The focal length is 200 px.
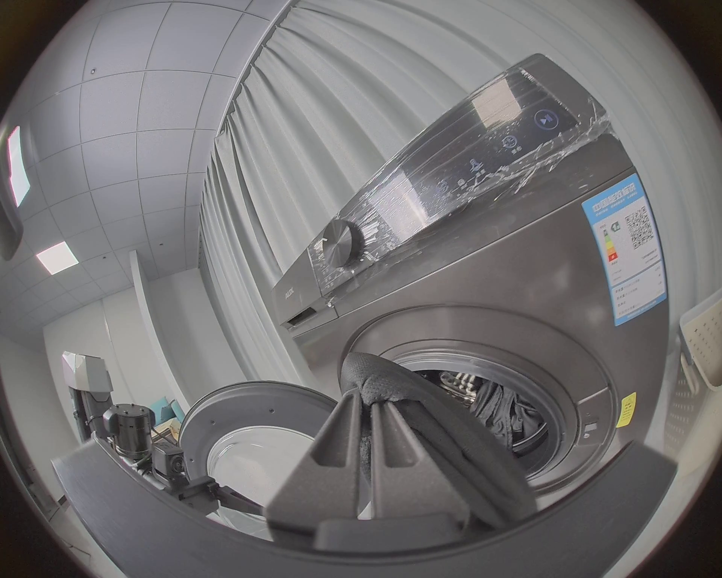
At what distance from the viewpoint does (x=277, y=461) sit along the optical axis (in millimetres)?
278

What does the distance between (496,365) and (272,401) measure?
0.368 meters

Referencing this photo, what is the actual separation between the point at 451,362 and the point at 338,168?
95.1 centimetres

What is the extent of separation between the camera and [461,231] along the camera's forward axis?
15.6cm

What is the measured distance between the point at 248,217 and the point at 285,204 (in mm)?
420

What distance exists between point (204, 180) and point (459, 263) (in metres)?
3.092

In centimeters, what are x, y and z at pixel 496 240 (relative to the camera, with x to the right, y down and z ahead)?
(11.4, -4.0, 14.1)

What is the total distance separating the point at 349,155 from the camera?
2.373ft

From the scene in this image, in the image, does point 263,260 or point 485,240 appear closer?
point 485,240

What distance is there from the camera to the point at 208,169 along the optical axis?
1652mm

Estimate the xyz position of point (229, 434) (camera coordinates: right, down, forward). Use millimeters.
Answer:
(-257, 286, 282)

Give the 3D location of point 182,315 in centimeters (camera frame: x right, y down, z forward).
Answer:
(-341.7, 51.8, 292.2)

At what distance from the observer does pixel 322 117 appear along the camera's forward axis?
739 millimetres

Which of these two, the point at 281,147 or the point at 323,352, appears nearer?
the point at 323,352

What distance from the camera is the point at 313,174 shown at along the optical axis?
85.7 cm

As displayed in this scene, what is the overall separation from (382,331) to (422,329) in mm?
62

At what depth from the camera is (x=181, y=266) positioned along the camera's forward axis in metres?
3.203

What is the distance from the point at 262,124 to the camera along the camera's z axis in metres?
1.013

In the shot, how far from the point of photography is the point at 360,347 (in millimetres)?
311

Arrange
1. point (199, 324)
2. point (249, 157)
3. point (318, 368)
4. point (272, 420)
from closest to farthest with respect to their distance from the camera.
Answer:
point (272, 420)
point (318, 368)
point (249, 157)
point (199, 324)

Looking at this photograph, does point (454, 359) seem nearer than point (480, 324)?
No

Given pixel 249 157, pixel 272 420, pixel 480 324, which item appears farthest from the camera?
pixel 249 157

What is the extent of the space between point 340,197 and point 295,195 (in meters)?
0.309
